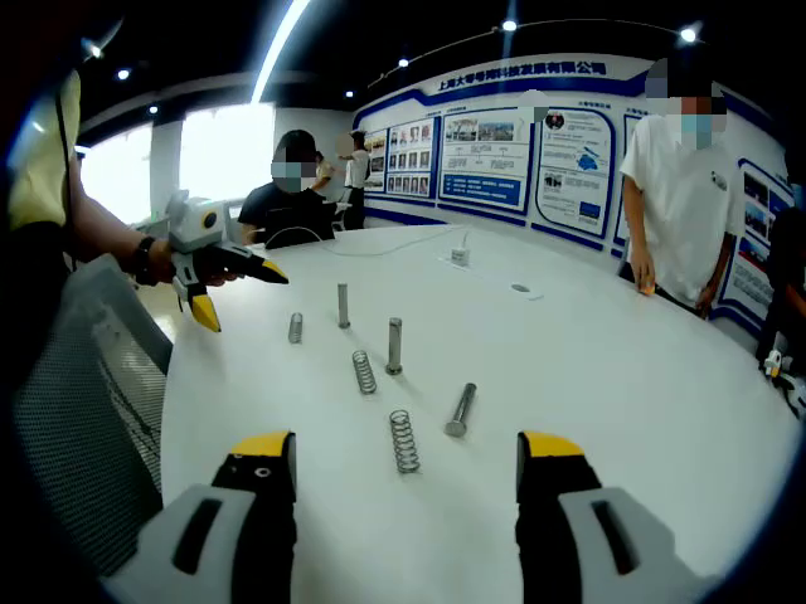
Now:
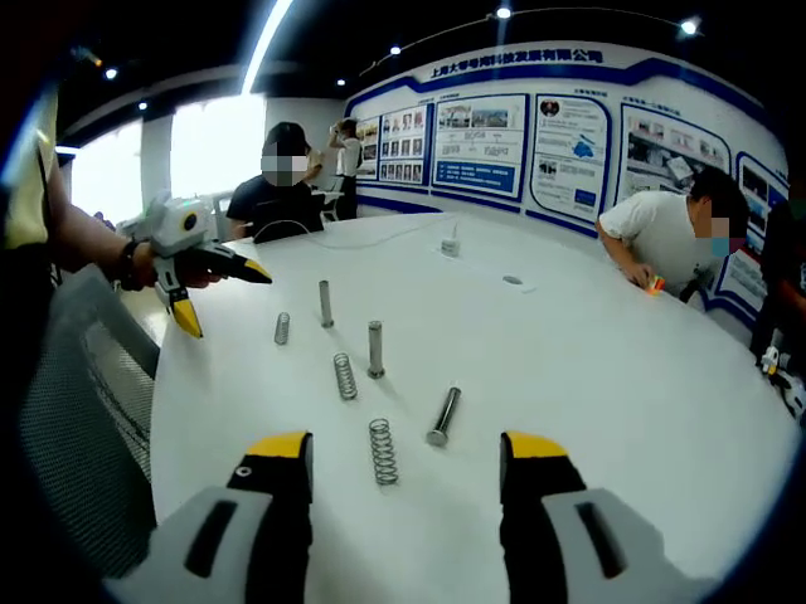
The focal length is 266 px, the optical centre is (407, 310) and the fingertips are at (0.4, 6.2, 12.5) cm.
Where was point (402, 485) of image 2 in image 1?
[422, 473]
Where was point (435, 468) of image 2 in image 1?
[453, 458]
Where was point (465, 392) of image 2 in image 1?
[479, 387]
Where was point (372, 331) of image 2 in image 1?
[392, 327]
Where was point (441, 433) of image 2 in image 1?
[460, 423]
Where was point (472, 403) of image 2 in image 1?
[485, 398]
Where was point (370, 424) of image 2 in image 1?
[391, 416]
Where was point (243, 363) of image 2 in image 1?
[259, 359]
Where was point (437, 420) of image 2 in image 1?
[455, 413]
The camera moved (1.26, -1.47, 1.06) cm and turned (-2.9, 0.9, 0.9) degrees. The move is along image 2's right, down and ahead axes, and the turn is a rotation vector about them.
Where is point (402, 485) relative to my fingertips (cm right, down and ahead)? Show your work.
Same point in image 1: (422, 473)
Lens distortion: too large to triangulate
Depth ~ 15.5 cm
Right of the camera ~ -0.3 cm
Down from the camera ~ 12.0 cm
From the fingertips = (right, down, depth) - fingertips = (-0.3, 12.0, 15.5) - (0.4, 6.2, 12.5) = (-0.7, 5.8, 3.0) cm
Is that point where the fingertips would close? no
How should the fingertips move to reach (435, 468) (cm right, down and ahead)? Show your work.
Same point in image 1: (453, 458)
Lens distortion: too large to triangulate
Depth ~ 16.7 cm
Right of the camera ~ 2.0 cm
Down from the camera ~ 11.4 cm
From the fingertips = (right, down, depth) - fingertips = (2.0, 11.4, 16.7) - (0.4, 6.2, 12.5) = (1.6, 5.2, 4.2) cm
Is that point where the fingertips would close? no
